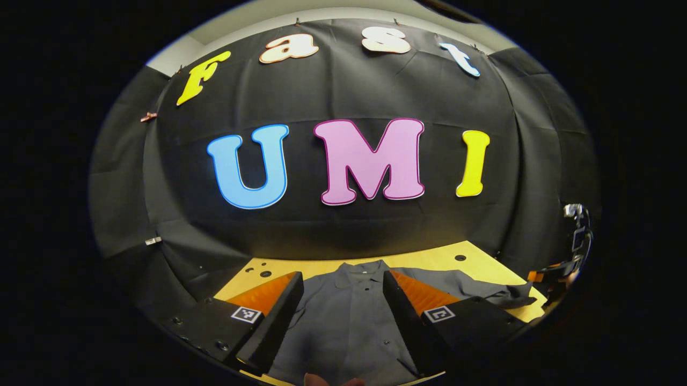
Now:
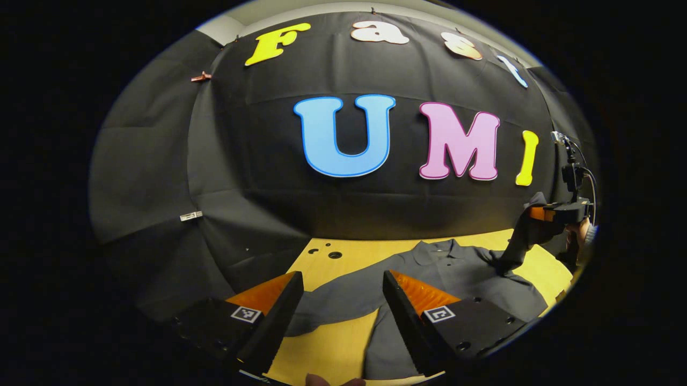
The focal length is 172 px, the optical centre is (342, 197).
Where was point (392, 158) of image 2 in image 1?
[292, 188]
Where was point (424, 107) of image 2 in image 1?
[318, 129]
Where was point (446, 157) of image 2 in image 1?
[350, 181]
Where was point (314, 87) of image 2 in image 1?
[221, 126]
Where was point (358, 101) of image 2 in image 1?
[254, 135]
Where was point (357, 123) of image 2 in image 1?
[256, 157]
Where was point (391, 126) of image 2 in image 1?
[287, 155]
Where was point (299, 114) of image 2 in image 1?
[211, 154]
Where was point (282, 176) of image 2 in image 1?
[211, 208]
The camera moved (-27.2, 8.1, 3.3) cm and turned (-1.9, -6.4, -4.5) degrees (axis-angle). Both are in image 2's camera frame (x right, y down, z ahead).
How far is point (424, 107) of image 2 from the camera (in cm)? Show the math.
Match in image 1: (318, 129)
Lens distortion: too large to triangulate
Depth by eye ≈ 46.3 cm
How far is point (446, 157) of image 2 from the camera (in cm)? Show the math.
Match in image 1: (350, 181)
Lens distortion: too large to triangulate
Depth by eye ≈ 51.5 cm
